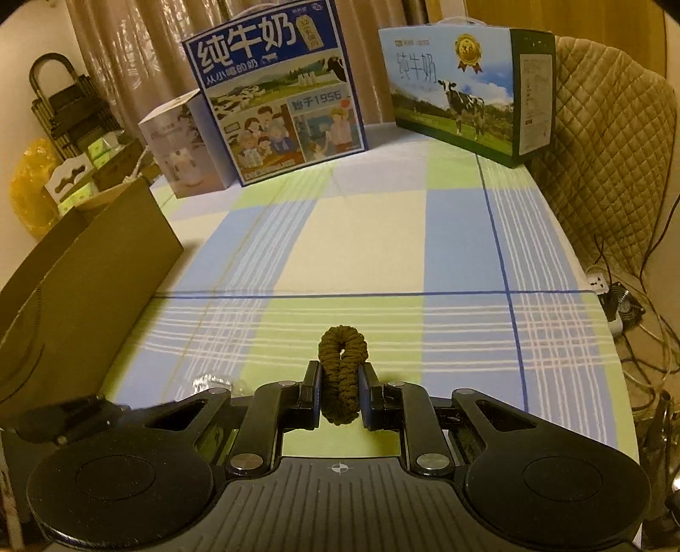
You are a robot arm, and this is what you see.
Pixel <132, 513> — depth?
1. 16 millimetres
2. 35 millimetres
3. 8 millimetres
2. 35 millimetres
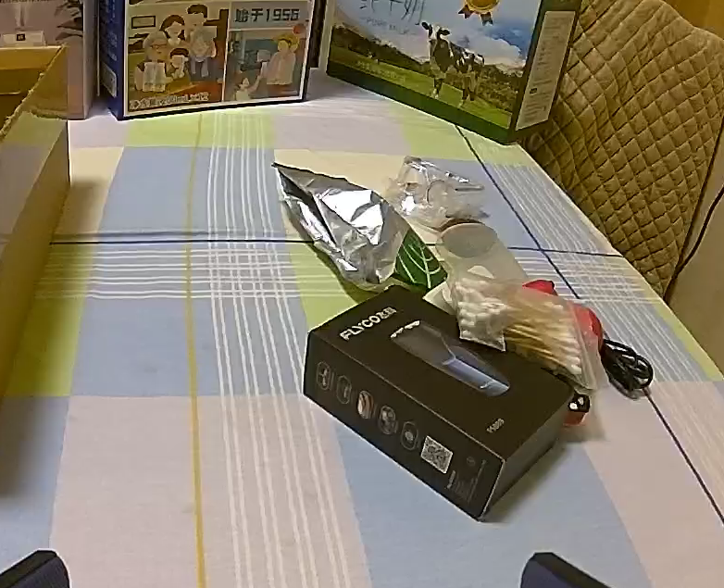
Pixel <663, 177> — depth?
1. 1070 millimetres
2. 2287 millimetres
1. 1070 millimetres
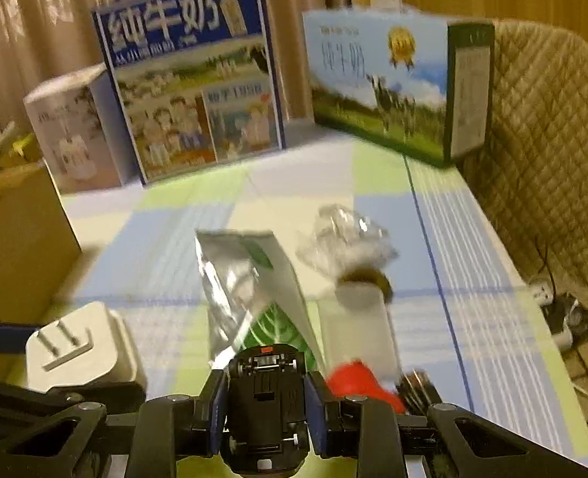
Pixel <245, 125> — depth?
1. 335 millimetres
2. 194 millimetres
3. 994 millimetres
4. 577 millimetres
4. 577 millimetres
